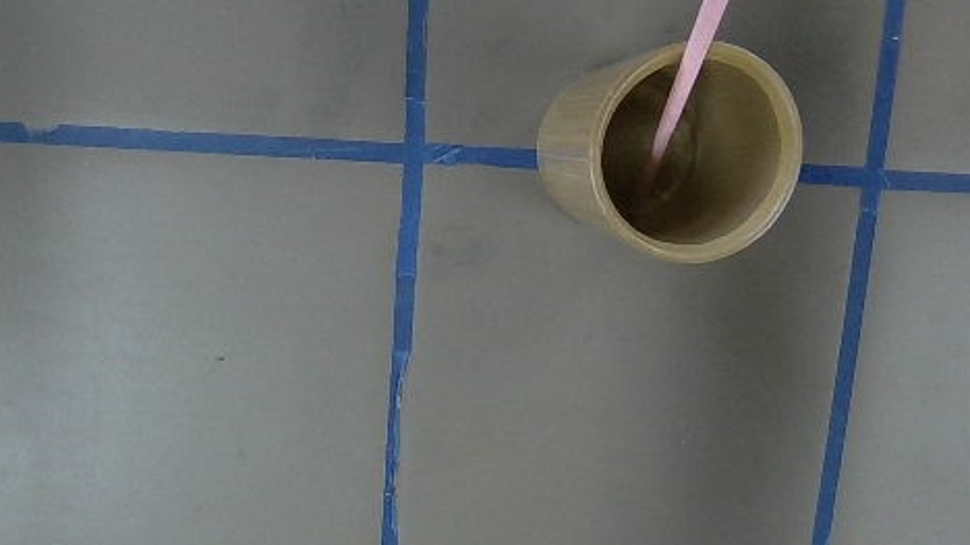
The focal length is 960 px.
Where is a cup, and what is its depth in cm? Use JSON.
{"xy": [726, 181], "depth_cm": 42.5}
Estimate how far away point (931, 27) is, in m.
0.483
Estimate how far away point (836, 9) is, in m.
0.479
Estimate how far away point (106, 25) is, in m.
0.463
